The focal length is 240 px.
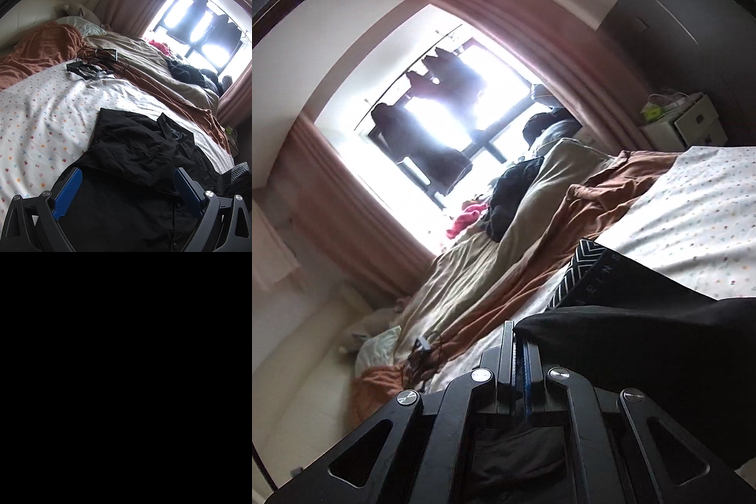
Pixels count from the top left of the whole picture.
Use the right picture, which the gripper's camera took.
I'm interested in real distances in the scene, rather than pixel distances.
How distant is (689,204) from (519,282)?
508 millimetres

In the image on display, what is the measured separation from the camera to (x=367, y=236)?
139.5 cm

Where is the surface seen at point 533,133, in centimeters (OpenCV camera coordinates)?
(19.5, -84.9, 155.4)

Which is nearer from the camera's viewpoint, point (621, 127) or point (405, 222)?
point (621, 127)

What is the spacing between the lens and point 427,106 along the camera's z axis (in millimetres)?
1778

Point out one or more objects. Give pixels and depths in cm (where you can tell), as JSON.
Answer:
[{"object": "black cloth", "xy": [667, 349]}, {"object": "black-and-white chevron band", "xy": [580, 267]}, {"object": "white bedside cabinet", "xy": [687, 124], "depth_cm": 76.5}]

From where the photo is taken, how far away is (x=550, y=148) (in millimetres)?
1232

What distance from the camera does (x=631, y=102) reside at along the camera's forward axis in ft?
3.32

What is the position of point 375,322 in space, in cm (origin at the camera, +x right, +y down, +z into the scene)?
(-78.1, 40.5, 125.1)

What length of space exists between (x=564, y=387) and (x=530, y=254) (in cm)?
66.3

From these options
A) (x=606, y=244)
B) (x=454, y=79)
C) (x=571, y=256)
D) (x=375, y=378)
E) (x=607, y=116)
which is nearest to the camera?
(x=606, y=244)

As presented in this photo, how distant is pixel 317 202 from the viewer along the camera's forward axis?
4.256 feet

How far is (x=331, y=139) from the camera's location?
1.31m

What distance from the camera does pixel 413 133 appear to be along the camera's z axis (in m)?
1.56

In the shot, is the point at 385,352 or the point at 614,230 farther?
the point at 385,352

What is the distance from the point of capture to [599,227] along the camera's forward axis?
23.18 inches

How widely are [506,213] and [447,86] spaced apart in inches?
48.76

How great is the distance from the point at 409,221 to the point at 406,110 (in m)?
1.00
